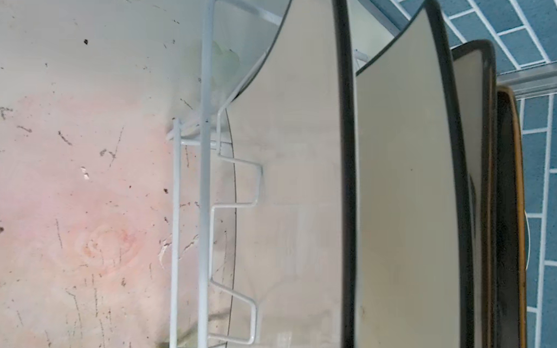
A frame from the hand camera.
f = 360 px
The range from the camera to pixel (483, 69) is 0.159 meters.
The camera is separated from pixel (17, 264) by 0.239 meters.
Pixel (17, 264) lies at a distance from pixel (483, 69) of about 0.277 meters.
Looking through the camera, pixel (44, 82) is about 0.253 meters away.
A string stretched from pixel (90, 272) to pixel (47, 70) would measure 0.123 meters.
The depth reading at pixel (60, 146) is 0.255 meters.
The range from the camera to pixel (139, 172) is 0.283 meters.
